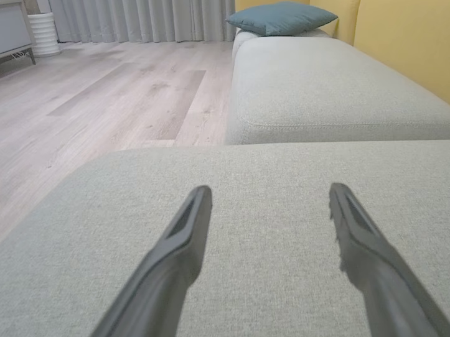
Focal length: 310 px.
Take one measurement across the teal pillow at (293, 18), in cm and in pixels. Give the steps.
Real size ~ 63.7 cm
Edge pixels: (227, 18), (335, 18)
Apparent size = 335 - 227 = 108 px
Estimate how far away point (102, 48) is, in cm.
315.1
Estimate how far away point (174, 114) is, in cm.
158.9
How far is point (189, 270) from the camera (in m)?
0.080
